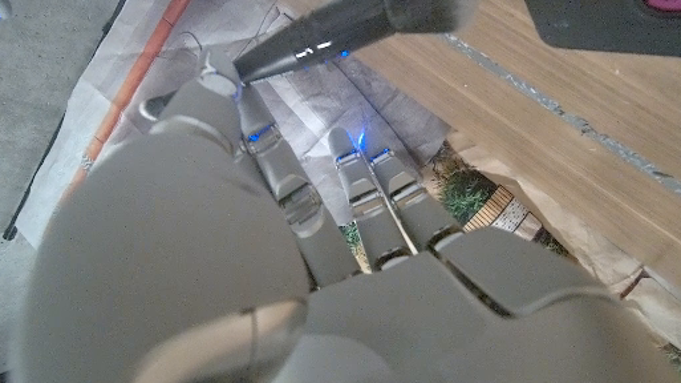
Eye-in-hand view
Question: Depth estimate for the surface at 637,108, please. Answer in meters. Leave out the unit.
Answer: 0.186

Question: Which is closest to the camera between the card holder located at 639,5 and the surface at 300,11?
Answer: card holder located at 639,5

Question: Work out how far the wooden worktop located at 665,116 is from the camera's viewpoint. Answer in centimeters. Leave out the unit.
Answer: 17.7

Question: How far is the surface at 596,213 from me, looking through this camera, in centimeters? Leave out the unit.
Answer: 39.5

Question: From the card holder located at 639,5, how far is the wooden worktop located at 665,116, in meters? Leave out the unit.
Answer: 0.087

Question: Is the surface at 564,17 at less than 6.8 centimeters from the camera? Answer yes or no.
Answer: no

